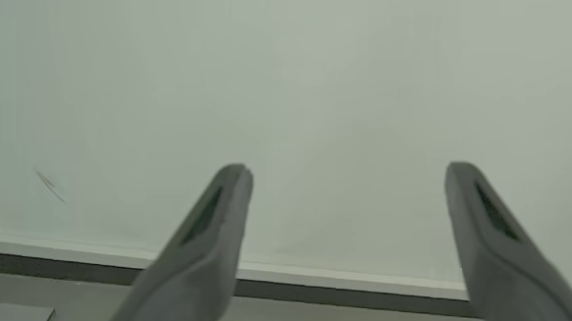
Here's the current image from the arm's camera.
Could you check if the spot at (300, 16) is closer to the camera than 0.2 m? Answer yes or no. no
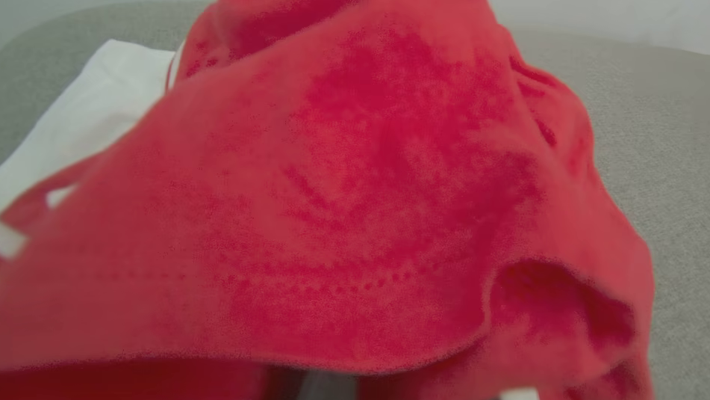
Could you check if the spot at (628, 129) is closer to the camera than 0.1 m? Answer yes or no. no
